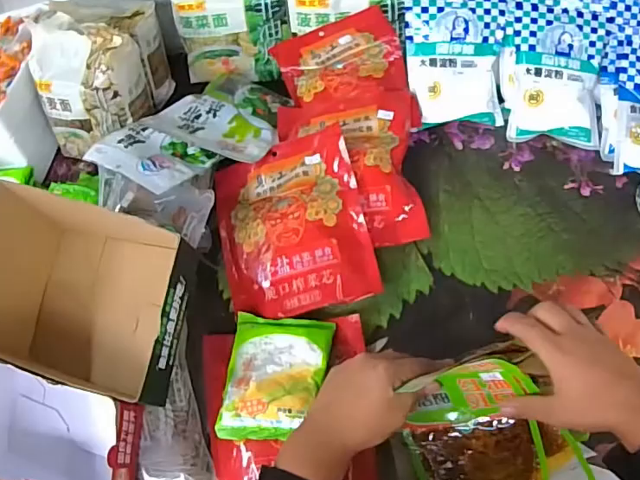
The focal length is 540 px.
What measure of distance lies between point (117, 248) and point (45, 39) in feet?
1.20

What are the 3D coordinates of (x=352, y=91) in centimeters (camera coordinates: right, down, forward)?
(4.1, -21.9, 77.0)

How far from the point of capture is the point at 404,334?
625 mm

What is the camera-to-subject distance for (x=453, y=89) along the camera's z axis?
2.482 ft

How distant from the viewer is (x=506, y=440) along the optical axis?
1.540 ft

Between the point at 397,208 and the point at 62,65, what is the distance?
55.2 centimetres

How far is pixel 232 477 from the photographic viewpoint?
538mm

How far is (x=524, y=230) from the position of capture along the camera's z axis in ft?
2.23

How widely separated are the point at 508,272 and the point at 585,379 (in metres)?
0.27

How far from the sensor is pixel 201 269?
72.6 centimetres

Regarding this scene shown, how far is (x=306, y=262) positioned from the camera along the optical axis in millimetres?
638

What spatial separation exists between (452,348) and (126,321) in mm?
394

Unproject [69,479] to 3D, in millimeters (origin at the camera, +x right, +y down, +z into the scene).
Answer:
(-337, 282, 567)

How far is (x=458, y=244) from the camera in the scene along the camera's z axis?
2.223 feet

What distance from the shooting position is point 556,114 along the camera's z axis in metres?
0.74

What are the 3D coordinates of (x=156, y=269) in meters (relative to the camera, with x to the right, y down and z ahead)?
(-0.203, 0.033, 0.630)
